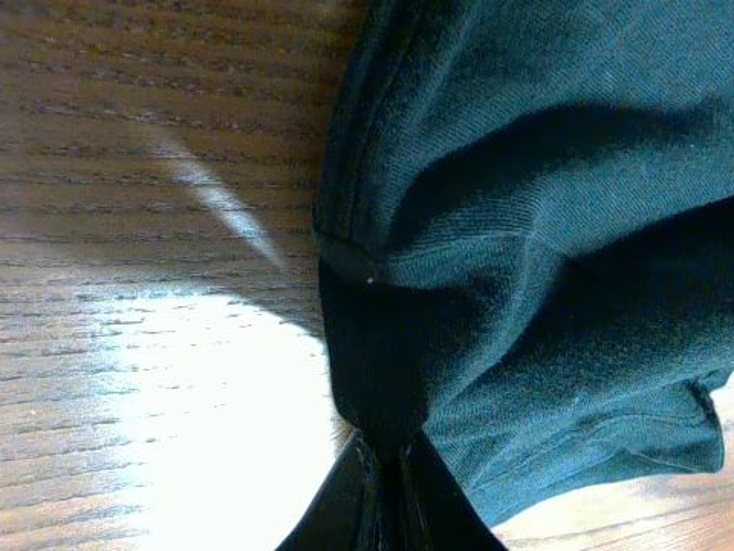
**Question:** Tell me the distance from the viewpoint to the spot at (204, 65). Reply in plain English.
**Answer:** The spot at (204, 65) sits about 2.8 inches away.

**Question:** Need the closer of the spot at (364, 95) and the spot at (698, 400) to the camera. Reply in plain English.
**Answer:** the spot at (364, 95)

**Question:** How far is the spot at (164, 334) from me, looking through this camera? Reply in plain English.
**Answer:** Close to 3.6 inches.

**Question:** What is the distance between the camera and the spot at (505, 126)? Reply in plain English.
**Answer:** The spot at (505, 126) sits about 3.5 inches away.

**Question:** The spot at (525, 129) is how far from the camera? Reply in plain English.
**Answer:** Close to 3.5 inches.

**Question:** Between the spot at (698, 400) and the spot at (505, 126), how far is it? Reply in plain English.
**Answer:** My estimate is 5.4 inches.

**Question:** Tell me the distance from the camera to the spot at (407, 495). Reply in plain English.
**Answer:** 2.6 inches, roughly.

